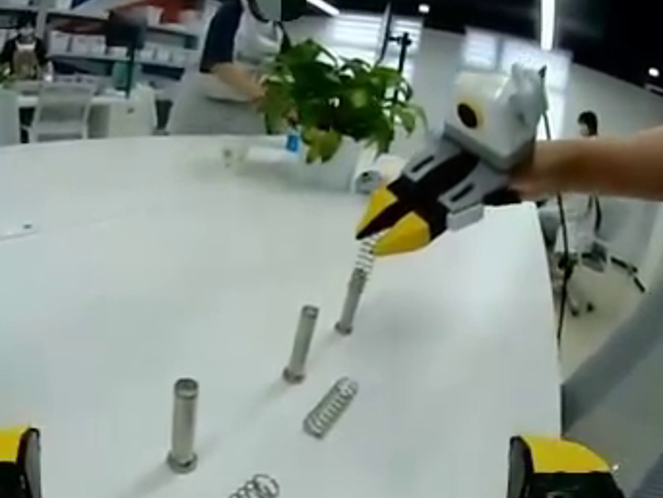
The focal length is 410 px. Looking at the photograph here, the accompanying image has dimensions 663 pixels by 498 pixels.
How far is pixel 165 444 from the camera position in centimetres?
19.8

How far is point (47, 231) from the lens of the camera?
1.339 ft

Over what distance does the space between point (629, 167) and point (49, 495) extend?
49.7 centimetres

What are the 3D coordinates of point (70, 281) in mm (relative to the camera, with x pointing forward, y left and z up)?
(325, 240, -31)

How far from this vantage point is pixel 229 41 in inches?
51.06

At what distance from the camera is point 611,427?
0.27 metres

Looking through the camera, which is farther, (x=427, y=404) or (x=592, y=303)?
(x=592, y=303)

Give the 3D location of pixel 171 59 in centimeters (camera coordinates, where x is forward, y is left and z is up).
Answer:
(481.7, 210.1, 258.6)

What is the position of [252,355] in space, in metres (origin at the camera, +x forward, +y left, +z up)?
(0.300, 0.059, -0.081)

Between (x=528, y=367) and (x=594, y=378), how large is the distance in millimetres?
72

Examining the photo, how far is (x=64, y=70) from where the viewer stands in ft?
12.46

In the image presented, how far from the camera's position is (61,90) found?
88.80 inches

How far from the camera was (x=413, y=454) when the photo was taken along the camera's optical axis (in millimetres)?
236

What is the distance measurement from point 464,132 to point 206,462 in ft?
1.00

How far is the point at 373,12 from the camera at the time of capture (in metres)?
4.82

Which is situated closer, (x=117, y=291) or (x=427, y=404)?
(x=427, y=404)

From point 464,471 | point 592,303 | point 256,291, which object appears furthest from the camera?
point 592,303

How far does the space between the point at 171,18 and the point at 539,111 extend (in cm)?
593.1

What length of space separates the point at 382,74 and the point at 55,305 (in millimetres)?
782

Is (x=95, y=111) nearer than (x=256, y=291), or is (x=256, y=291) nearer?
(x=256, y=291)

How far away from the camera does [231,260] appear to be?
0.45 metres

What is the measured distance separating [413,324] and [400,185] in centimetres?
14.4

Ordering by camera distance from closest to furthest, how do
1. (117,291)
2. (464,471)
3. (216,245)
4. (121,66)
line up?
1. (464,471)
2. (117,291)
3. (216,245)
4. (121,66)
